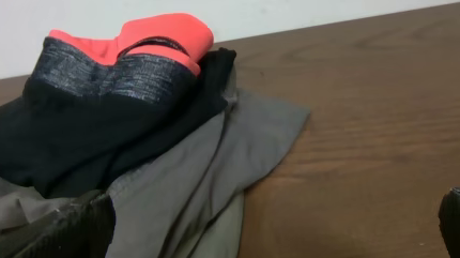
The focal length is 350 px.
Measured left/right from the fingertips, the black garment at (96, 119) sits 120 mm to the left.
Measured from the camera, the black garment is 229 mm away.
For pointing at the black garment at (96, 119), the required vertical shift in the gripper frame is down.
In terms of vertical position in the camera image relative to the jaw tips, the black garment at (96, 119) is further up.
